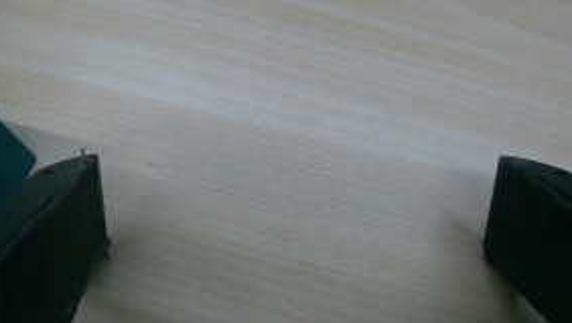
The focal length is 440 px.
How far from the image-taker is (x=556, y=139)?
0.118 m

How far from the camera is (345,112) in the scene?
11.8cm

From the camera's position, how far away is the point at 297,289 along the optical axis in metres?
0.098

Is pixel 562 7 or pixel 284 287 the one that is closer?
pixel 284 287

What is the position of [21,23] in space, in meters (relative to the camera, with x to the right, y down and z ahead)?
(-0.080, -0.042, 0.126)

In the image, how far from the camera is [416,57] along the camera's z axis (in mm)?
127

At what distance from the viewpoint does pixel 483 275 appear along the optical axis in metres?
0.102

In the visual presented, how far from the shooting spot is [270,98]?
119mm

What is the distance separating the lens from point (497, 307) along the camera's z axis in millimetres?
99

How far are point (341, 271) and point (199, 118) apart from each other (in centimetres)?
5.2

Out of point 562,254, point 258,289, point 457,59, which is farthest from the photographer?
point 457,59

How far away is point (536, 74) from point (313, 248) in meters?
0.082

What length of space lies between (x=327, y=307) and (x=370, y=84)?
2.37 inches

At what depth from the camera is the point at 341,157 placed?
112mm

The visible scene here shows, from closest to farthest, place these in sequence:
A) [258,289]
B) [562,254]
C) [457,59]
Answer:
[562,254] < [258,289] < [457,59]

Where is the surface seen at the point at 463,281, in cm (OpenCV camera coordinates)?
(3.9, 2.6, 10.1)

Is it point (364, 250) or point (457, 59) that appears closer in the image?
point (364, 250)

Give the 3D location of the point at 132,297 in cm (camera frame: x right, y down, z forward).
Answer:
(-3.3, 3.0, 9.5)

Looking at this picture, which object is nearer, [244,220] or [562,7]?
[244,220]

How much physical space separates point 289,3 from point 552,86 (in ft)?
0.256

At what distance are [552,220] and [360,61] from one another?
0.068 m

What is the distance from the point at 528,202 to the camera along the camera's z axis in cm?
7.9
